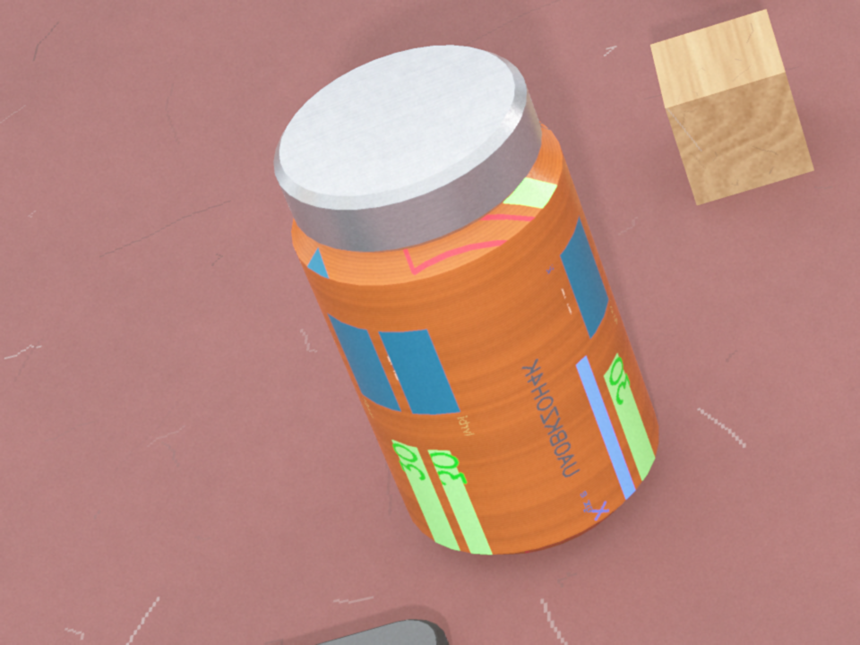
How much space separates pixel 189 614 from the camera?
675 millimetres

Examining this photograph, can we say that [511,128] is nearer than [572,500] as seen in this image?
Yes

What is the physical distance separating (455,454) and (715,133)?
5.34 inches

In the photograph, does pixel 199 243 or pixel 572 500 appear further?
pixel 199 243

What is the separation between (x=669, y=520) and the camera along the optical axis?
0.648m

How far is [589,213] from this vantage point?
0.748m

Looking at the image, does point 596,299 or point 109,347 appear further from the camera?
point 109,347

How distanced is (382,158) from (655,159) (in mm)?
169

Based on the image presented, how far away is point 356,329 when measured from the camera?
2.027 ft

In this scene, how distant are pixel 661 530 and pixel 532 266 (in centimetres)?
7.5

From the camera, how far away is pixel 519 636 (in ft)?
2.081

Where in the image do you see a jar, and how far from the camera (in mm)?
[467,299], 605 mm

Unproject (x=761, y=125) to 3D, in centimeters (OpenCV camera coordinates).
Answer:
(8.1, -4.8, 72.3)

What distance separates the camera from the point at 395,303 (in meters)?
0.606

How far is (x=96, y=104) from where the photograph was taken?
2.857 feet

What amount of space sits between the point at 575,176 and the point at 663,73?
45mm

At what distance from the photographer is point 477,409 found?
0.622 meters

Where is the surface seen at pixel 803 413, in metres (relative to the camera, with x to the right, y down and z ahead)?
(0.084, 0.020, 0.662)
